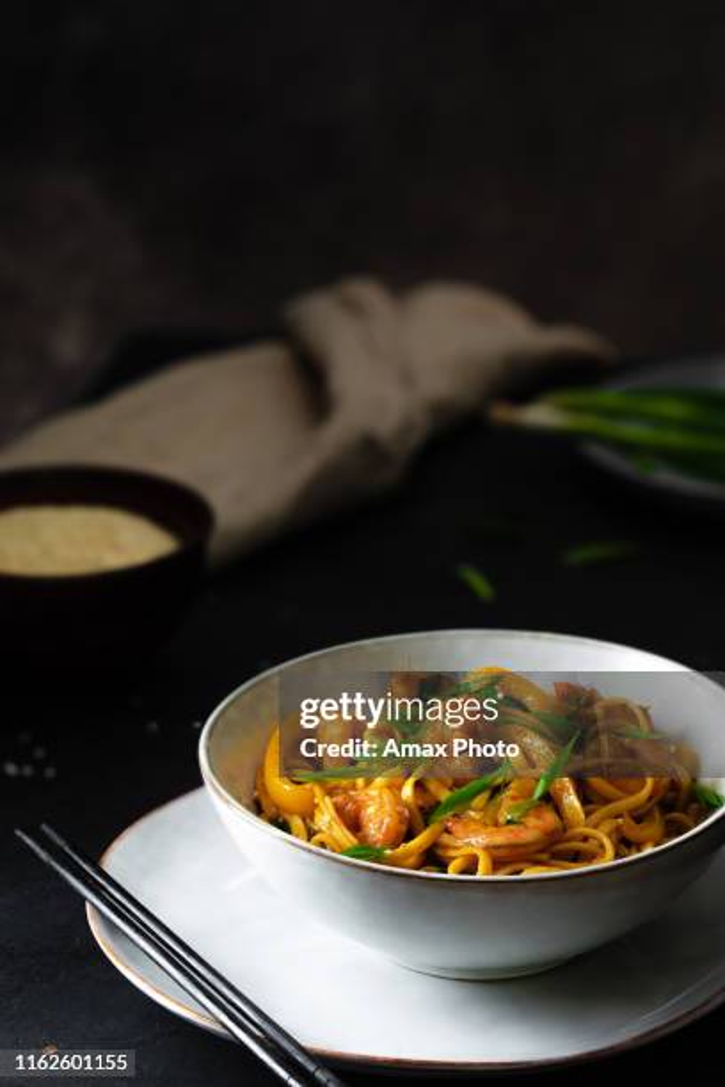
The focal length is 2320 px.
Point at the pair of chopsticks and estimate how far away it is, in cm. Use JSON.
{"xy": [180, 961], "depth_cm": 77.4}
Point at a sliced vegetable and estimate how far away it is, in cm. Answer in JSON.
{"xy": [544, 782], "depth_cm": 79.6}
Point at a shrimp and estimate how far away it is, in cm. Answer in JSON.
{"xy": [505, 833], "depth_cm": 77.6}
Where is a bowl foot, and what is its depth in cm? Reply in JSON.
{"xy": [484, 970], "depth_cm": 77.5}
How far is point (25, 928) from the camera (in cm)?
86.5
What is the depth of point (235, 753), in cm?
83.5
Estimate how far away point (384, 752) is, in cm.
82.6
